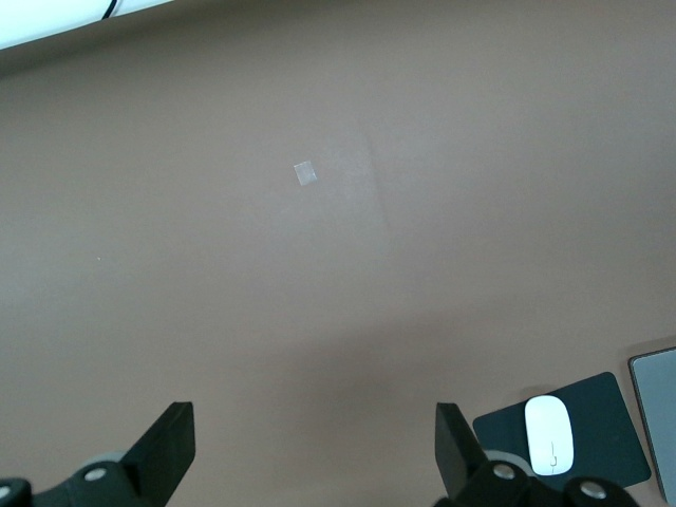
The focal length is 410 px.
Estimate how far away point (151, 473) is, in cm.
11.8
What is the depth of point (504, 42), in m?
0.549
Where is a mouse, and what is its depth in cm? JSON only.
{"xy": [547, 421], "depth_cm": 55.5}
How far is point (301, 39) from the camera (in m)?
0.564
